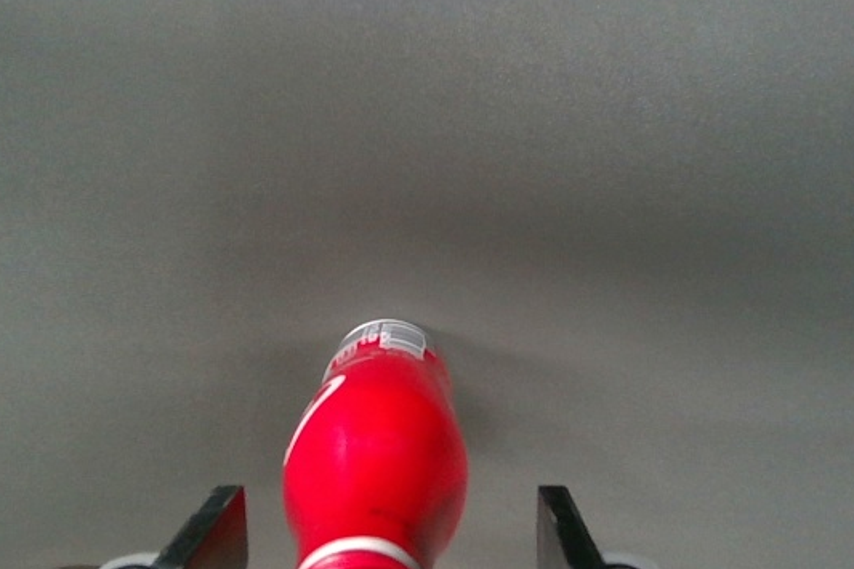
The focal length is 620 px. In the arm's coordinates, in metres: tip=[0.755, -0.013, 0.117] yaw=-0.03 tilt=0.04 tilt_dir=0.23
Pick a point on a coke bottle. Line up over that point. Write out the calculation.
Coke bottle: pixel (372, 464)
Where the gripper would land: (383, 506)
Error right in the picture ≈ -0.002 m
Error up in the picture ≈ 0.017 m
Picture right, in the arm's axes = (cos(yaw), sin(yaw)) = (cos(-0.03), sin(-0.03)) = (1.000, -0.030)
Picture up, in the arm's axes = (-sin(yaw), cos(yaw)) = (0.030, 1.000)
Move = error right × picture right + error up × picture up = -0.002 × (1.000, -0.030) + 0.017 × (0.030, 1.000) = (-0.001, 0.017) m
New position = tip + move = (0.755, -0.013) + (-0.001, 0.017) = (0.754, 0.004) m
Distance to move = √((-0.001)² + 0.017²) = 0.017 m
Lined up before the move (within 0.02 m)? 0.017 < 0.02, so yes
